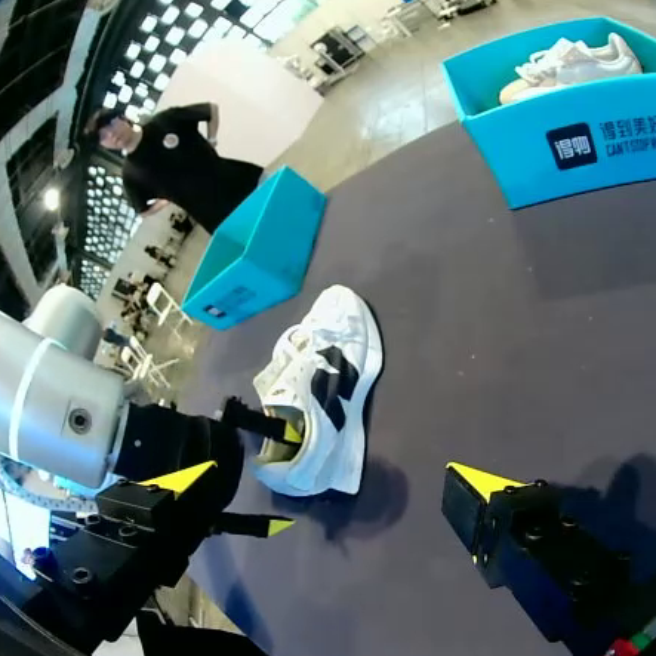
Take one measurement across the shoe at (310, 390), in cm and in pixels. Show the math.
True size: about 13.1 cm
Endpoints: (255, 380), (364, 400)
Size in pixels = sqrt((364 - 255)^2 + (400 - 380)^2) = 111 px
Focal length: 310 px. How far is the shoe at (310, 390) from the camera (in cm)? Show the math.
Depth = focal length * true size / size in pixels = 310 * 13.1 / 111 = 36.6 cm
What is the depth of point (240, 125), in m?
4.43
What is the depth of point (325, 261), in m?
0.59
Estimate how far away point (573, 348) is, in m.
0.22
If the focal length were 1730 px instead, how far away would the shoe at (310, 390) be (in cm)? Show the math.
Depth = focal length * true size / size in pixels = 1730 * 13.1 / 111 = 204.2 cm
